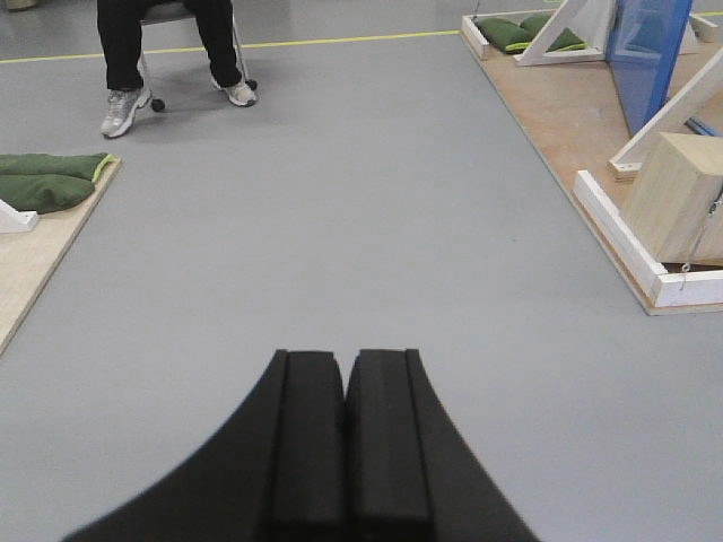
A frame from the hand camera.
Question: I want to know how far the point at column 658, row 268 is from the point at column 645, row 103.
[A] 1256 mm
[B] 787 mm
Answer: [B]

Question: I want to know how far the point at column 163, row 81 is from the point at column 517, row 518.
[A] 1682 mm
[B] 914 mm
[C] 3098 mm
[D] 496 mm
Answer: [C]

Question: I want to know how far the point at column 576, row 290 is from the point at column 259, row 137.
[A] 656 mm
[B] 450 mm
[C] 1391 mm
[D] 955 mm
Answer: [C]

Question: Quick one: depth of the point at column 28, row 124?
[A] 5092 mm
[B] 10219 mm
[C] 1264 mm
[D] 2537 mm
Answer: [D]

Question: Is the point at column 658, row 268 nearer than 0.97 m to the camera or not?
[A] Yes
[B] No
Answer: [B]

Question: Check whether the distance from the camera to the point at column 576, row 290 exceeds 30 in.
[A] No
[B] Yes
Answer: [B]

